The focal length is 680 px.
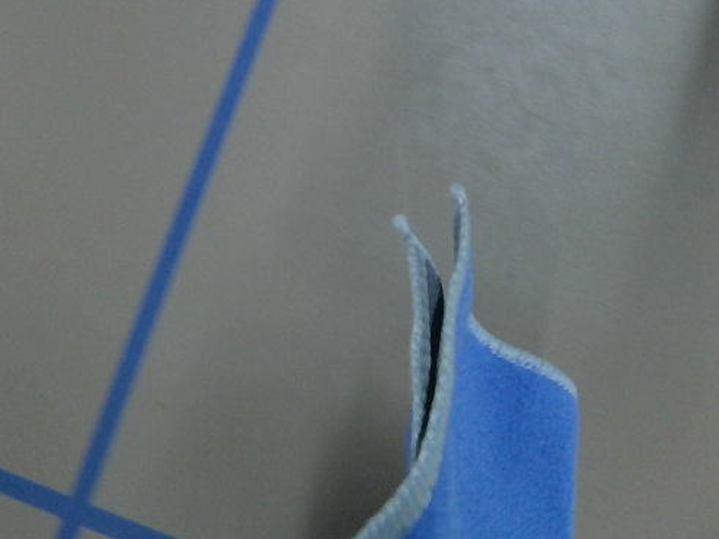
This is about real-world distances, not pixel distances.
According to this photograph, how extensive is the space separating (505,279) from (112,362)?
0.191 metres

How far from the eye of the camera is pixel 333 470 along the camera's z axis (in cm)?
31.0

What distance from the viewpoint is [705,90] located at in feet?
1.053

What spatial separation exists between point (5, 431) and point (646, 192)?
1.063 ft

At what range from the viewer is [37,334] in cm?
33.0

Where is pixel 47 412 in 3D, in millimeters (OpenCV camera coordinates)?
(-149, 68, 324)

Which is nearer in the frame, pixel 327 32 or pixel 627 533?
pixel 627 533

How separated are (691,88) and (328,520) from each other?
0.865ft

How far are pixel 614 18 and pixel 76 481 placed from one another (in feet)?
1.115

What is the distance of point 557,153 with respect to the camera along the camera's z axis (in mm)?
322

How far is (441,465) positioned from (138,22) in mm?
291

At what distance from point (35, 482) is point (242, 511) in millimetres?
100

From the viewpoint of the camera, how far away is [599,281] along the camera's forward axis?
1.027ft

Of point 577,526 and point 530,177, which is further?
point 530,177

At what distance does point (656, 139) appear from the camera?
319mm

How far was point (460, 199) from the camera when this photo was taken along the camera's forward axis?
1.052ft

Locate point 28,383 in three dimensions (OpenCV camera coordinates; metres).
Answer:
(-0.159, 0.055, 0.327)

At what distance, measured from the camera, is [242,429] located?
0.316 metres

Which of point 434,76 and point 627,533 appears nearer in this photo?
point 627,533

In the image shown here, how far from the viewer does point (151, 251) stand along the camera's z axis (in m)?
0.331

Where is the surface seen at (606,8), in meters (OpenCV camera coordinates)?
(0.122, -0.129, 0.330)
